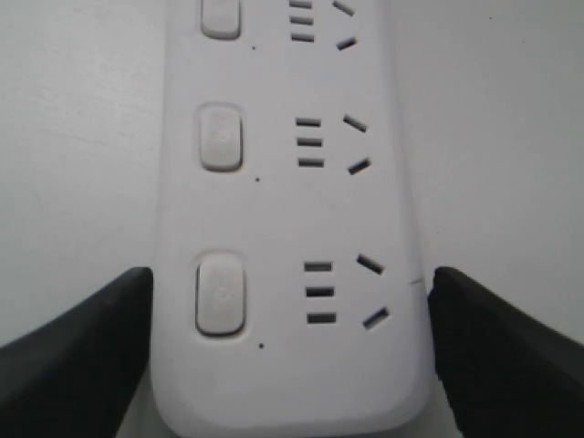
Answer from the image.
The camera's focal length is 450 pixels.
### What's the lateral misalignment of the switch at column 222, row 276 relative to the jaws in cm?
Should be 1.8cm left.

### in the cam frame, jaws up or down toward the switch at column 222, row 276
The gripper should go up.

